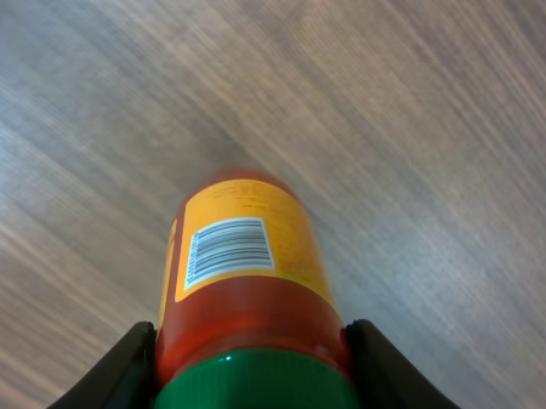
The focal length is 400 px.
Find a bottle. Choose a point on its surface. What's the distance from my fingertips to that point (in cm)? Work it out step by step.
Where the fingertips would meet: at (250, 344), depth ≈ 9.5 cm
Bottle: at (251, 356), depth ≈ 6.7 cm
Ahead = object depth - fingertip depth = 6.7 - 9.5 = -2.8 cm
Right of the fingertips ≈ 0.0 cm
Down from the fingertips ≈ -0.8 cm
Distance = sqrt(ahead^2 + right^2 + down^2) = sqrt((-2.8)^2 + 0.0^2 + (-0.8)^2) = 2.9 cm
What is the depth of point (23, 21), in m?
0.201
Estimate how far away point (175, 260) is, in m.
0.103
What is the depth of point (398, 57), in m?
0.220
